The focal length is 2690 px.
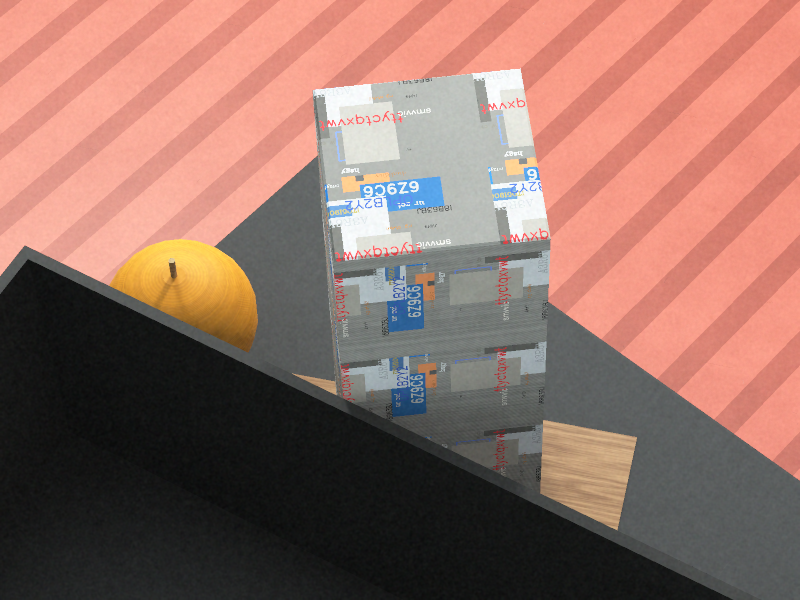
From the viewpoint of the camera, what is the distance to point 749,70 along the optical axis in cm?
211.9

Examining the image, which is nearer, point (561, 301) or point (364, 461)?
point (364, 461)

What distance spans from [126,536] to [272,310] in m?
0.117

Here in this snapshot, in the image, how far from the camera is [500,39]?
214.3 centimetres

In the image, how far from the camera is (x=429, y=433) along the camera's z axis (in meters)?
0.941

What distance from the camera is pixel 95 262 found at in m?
2.029

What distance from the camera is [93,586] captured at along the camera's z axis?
100.9 centimetres

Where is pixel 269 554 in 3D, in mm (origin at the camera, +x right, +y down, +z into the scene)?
(-49, 96, 1015)

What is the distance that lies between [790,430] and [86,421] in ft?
3.241

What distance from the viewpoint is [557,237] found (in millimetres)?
2033

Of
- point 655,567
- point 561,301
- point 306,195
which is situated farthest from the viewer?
point 561,301

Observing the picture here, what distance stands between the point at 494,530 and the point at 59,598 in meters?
0.184

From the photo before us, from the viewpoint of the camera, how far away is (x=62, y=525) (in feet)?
3.359

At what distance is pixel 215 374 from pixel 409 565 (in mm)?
104

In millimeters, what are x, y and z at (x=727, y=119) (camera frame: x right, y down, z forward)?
(255, -140, 2093)

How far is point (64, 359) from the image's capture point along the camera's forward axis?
999 millimetres

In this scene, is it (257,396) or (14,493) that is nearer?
(257,396)
